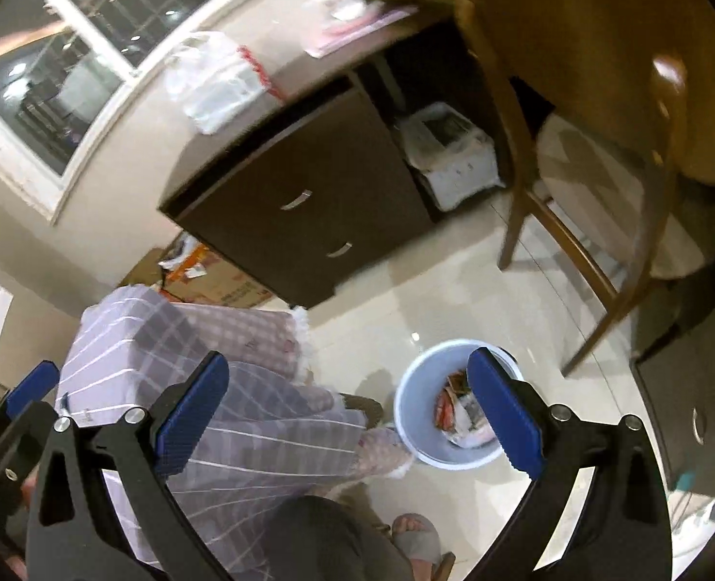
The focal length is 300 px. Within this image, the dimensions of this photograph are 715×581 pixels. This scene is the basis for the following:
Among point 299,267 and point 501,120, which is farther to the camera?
point 299,267

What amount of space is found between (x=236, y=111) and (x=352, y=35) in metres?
0.377

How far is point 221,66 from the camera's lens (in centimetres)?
53.7

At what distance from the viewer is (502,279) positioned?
0.795m

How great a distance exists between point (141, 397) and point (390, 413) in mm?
691

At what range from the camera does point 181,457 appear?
6.7cm

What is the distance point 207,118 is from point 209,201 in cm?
26.3

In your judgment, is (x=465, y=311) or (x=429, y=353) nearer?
(x=429, y=353)

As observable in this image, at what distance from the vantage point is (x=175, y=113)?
74.6 centimetres

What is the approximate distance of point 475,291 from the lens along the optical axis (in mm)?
824

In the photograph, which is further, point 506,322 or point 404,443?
point 506,322

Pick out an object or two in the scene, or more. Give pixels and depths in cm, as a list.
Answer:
- bin (413, 408): 57.7 cm

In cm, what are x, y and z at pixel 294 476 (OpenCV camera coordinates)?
(-6.8, 21.1, 28.4)

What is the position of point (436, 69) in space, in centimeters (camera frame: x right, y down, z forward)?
(25.9, -69.0, 72.8)

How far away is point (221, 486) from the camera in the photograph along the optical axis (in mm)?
214

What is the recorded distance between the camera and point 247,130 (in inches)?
21.27

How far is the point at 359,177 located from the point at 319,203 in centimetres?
12.2

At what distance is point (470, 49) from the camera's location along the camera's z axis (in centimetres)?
26.8
